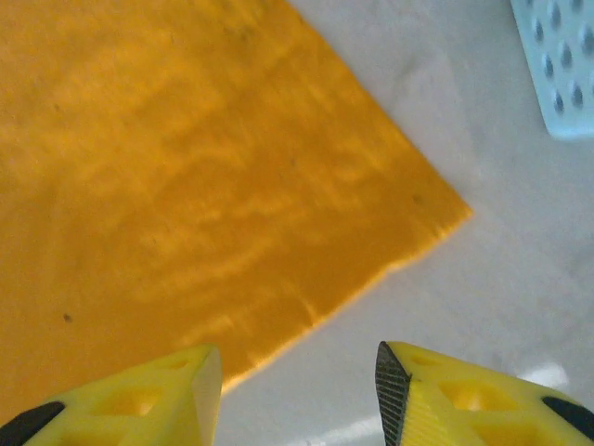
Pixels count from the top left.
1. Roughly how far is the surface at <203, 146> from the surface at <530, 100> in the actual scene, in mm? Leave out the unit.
166
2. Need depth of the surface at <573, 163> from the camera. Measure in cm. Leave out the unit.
16.9
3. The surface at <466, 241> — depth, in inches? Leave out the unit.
7.2
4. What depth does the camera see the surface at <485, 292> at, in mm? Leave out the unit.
185
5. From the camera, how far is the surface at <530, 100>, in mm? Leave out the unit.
169
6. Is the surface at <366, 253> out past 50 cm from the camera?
No.
